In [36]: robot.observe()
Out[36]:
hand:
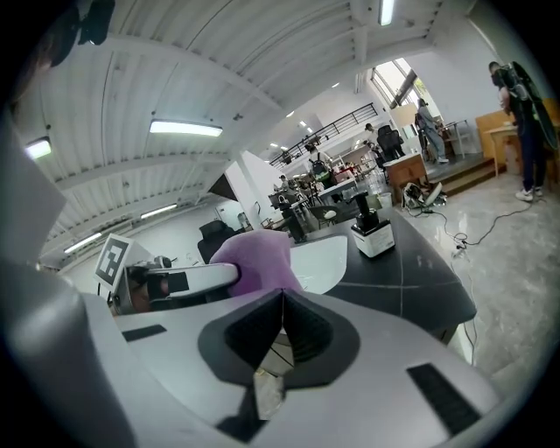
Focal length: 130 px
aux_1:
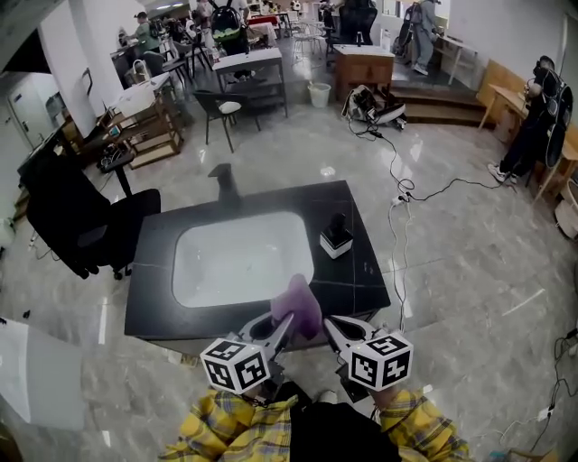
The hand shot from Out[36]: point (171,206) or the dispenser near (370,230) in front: dispenser near (370,230)
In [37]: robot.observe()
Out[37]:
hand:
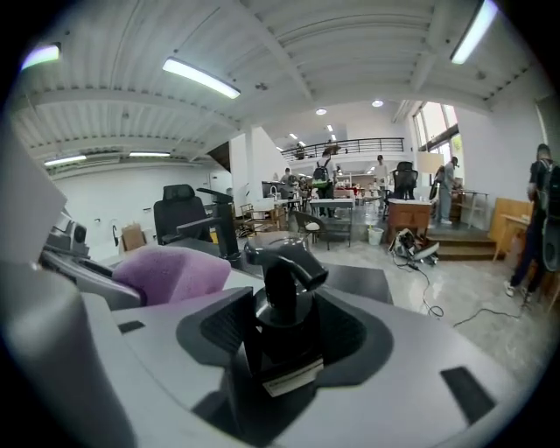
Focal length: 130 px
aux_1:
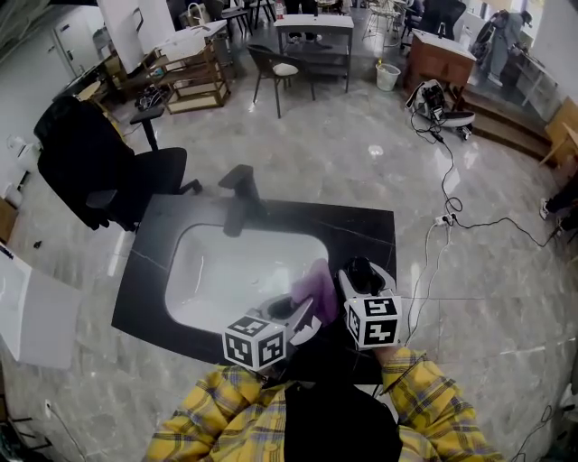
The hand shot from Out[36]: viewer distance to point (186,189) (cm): 378
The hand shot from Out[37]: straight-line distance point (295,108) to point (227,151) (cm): 287
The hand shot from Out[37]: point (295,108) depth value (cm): 217
